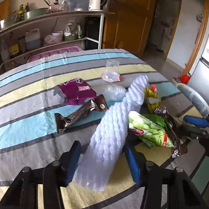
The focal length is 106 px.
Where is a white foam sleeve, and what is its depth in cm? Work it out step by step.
Location: (112, 134)
Opposite edges: (99, 123), (126, 136)
Span in the image = √((126 − 99)² + (136 − 123)²) = 30 px
True span ≈ 3.3 cm
Depth = focal length × true span ÷ span in the image = 106 × 3.3 ÷ 30 = 11.7 cm
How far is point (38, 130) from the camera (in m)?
0.134
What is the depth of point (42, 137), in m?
0.128
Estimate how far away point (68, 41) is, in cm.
88.9
